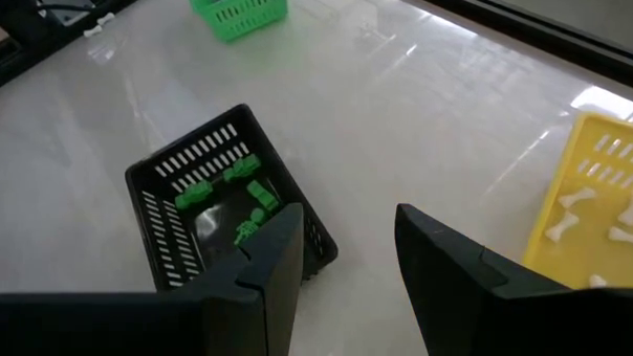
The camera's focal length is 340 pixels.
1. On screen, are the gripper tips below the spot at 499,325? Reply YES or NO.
NO
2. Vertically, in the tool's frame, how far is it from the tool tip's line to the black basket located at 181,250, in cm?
down by 9.8
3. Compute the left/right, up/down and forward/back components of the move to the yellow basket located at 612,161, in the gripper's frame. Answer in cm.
right by 18.5, then down by 2.3, then forward by 12.0
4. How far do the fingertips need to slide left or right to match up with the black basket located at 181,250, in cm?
left by 12.1
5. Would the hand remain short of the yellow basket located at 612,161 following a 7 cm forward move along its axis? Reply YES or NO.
YES
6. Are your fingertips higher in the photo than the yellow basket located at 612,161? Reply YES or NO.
NO
